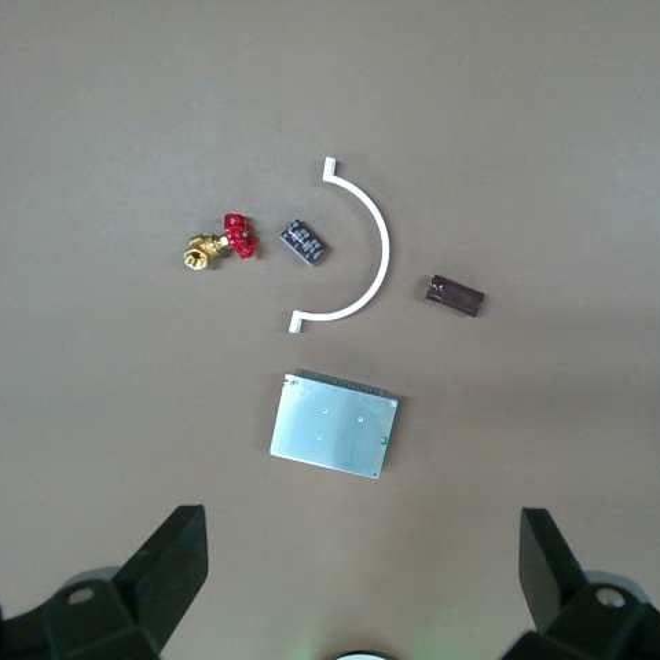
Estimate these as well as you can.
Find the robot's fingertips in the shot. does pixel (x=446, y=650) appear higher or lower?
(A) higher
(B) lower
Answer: (B)
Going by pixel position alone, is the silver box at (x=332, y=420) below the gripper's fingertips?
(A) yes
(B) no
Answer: (B)
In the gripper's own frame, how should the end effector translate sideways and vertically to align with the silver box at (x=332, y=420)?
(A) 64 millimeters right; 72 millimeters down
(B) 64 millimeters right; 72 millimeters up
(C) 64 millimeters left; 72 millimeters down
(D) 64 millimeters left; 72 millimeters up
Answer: (C)
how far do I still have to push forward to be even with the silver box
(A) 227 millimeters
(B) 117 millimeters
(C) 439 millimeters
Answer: (C)
